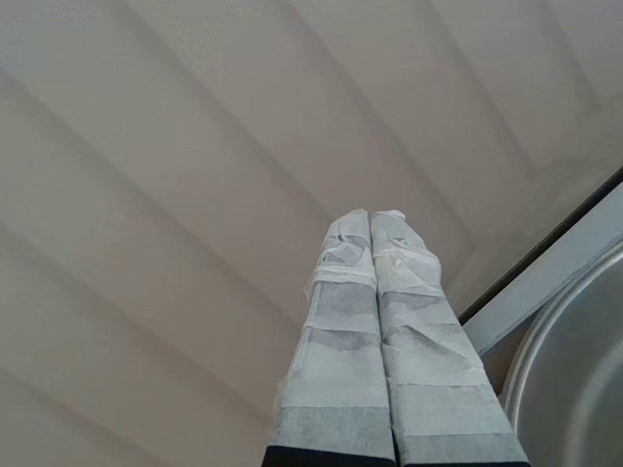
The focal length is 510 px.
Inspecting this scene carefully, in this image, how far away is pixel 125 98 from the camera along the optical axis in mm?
302

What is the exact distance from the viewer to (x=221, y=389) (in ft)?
1.272

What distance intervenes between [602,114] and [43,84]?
405 mm

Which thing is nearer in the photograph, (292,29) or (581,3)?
(292,29)

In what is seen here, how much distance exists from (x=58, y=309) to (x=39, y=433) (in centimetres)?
9.8

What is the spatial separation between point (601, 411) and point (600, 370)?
29 millimetres

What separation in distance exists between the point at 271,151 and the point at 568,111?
0.240 m

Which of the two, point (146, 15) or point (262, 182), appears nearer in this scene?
point (146, 15)

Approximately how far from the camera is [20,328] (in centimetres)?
32.7

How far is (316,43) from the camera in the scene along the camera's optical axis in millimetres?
324

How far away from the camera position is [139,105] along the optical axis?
0.306 m

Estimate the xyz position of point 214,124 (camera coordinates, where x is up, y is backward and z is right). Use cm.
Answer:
(6.8, -32.2, -6.0)

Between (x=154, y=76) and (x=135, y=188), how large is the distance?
2.68 inches

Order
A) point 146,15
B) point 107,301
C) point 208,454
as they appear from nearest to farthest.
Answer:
point 146,15 → point 107,301 → point 208,454

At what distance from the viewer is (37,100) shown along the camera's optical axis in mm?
289

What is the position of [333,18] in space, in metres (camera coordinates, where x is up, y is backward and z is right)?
(0.134, -0.322, 0.014)

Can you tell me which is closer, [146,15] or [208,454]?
[146,15]

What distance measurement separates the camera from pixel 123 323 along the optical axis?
1.138 ft

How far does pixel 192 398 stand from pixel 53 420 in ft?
0.314

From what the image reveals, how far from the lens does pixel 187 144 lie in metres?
0.321

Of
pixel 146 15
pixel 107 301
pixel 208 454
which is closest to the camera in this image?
pixel 146 15

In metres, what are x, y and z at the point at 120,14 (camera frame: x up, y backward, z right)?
(0.121, -0.288, -0.105)

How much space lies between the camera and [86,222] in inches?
12.51
